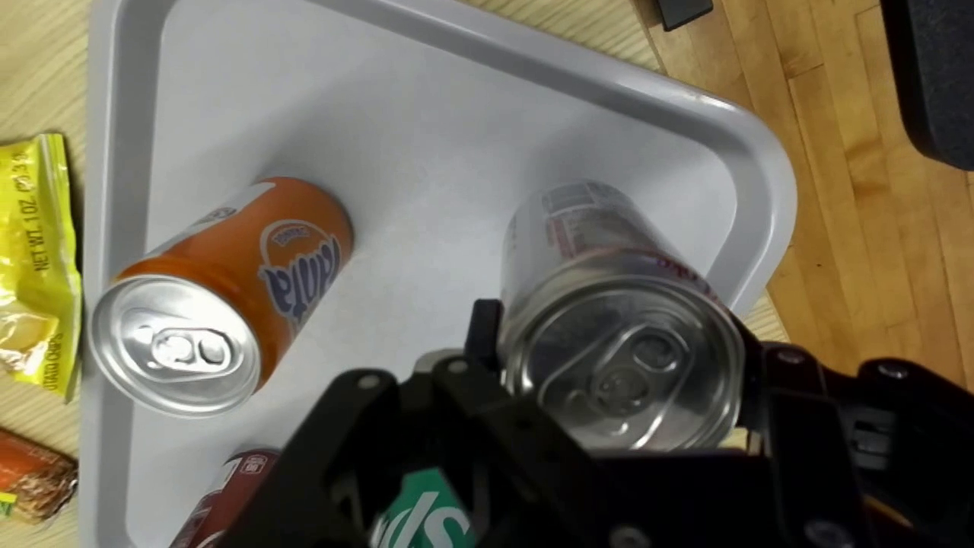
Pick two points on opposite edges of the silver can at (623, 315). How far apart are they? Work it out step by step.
True size ≈ 5.3 cm
Endpoints: (505, 314), (730, 316)
Size in the image = sqrt((730 - 505)^2 + (316 - 314)^2) = 225 px
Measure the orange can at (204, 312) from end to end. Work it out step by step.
True size ≈ 11.0 cm
Endpoints: (134, 399), (309, 183)
Size in the image = sqrt((309 - 134)^2 + (399 - 183)^2) = 278 px
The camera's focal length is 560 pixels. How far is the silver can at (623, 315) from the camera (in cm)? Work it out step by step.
Distance from the camera = focal length * true size / size in the image = 560 * 5.3 / 225 = 13.2 cm
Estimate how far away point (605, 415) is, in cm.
13.9
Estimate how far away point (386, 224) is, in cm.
26.7
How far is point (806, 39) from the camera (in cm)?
86.9
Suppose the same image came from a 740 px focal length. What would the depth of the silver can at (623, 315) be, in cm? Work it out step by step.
Distance from the camera = focal length * true size / size in the image = 740 * 5.3 / 225 = 17.4 cm
